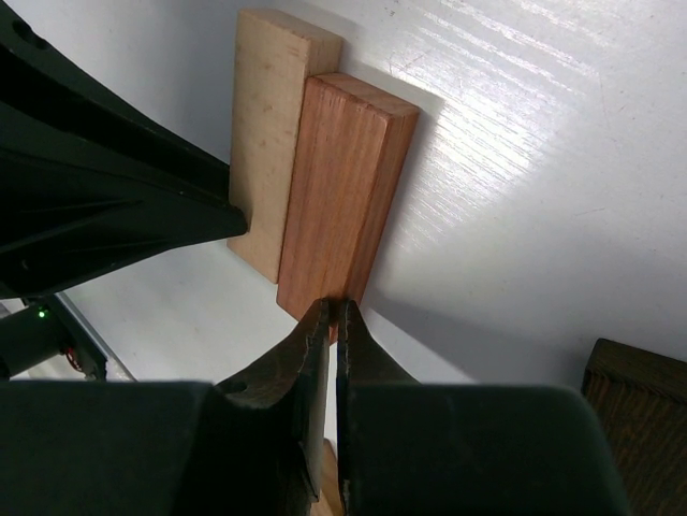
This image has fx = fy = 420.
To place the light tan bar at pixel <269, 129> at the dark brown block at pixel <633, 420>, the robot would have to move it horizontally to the right in the image.
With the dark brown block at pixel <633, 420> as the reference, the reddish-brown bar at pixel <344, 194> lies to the left in the picture.
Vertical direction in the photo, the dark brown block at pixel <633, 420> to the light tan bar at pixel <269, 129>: up.
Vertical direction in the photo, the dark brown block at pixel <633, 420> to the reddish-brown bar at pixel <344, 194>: up.
